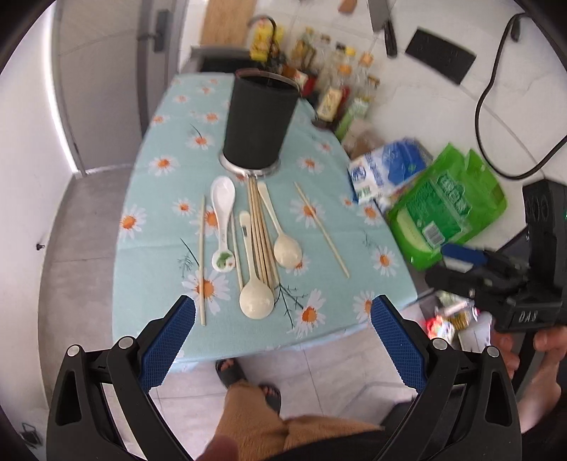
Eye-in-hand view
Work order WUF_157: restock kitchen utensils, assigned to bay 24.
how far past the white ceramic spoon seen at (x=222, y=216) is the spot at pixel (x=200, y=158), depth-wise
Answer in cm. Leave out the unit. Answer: 5.8
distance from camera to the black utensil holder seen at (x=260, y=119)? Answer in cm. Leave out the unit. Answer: 28.6
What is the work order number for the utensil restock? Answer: WUF_157
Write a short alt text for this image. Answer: Spoons and wooden sticks laid out on a flowery tablecloth beneath a robot gripper.
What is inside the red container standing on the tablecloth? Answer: The container is black, not red.
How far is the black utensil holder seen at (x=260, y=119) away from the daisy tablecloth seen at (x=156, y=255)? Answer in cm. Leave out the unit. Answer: 24.0
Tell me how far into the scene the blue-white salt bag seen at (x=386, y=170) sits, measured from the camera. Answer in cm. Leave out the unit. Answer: 40.0
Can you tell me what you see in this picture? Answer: I see a table with a light blue-green floral cloth holding white spoons, thin wooden sticks and a black container, with bottles and colourful packets along the wall and my dark blue-padded gripper in the foreground.
